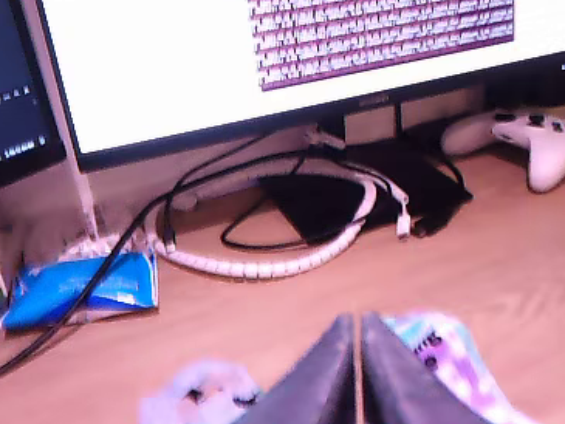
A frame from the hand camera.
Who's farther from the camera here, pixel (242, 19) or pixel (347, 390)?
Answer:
pixel (242, 19)
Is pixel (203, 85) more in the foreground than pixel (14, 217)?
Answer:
yes
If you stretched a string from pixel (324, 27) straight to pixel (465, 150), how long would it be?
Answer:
~26.0 cm
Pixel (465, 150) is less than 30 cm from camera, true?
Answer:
no
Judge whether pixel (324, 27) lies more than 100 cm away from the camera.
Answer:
no
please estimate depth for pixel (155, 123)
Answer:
~59.1 cm
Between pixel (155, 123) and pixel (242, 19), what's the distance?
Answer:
~11.3 cm
